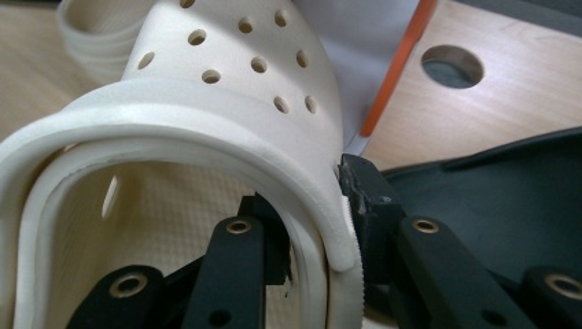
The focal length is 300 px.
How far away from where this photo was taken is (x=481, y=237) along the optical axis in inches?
6.10

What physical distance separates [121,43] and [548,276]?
0.215 meters

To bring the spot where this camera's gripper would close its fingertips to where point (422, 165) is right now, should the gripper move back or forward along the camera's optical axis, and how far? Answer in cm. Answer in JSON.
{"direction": "forward", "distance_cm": 6.3}

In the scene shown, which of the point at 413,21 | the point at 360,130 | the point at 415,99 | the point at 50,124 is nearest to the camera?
the point at 50,124

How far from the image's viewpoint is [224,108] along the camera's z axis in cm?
6.4

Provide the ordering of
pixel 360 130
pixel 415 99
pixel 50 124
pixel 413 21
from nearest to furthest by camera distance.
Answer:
pixel 50 124
pixel 413 21
pixel 360 130
pixel 415 99

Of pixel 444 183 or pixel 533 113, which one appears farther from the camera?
pixel 533 113

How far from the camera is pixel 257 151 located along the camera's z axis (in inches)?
2.46

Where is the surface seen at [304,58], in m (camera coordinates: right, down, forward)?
(0.005, -0.041, 0.114)

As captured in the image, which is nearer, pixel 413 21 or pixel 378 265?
pixel 378 265

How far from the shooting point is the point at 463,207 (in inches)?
6.40

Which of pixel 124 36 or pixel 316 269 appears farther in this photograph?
pixel 124 36

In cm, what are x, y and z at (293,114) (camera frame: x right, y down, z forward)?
(0.1, -1.6, 9.5)

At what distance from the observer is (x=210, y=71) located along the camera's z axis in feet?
0.273

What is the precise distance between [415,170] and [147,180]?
0.565 ft

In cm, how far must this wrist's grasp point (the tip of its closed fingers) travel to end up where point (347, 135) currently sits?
9.9

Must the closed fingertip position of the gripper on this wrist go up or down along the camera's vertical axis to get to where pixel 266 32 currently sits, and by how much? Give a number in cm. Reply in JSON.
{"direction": "up", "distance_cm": 5.0}

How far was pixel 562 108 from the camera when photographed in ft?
0.728

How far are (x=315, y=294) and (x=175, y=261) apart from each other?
129 mm

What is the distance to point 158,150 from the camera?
0.215 ft

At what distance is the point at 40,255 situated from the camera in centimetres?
7.7

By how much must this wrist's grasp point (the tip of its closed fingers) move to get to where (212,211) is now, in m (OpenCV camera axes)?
(-0.059, 0.024, 0.079)

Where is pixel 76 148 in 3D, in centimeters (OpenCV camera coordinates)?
(-4.7, -0.3, 6.5)

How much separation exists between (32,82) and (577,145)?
15.28 inches

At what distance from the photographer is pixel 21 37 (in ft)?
0.900

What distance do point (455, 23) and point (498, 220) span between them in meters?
0.196

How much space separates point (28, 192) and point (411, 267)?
89 mm
